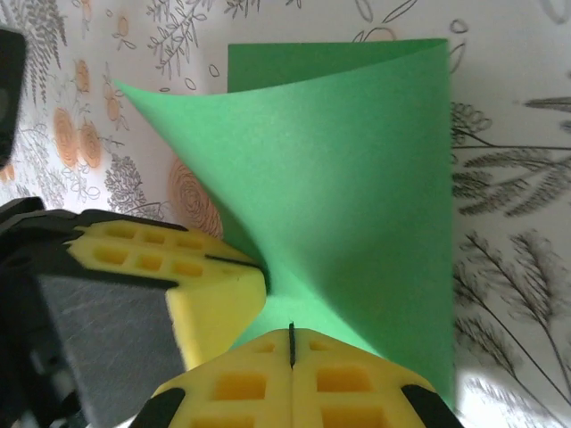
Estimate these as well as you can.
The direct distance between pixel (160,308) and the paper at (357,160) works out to 68 mm.
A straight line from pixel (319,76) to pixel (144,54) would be 96 mm long.
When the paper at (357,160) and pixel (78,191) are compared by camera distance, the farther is pixel (78,191).
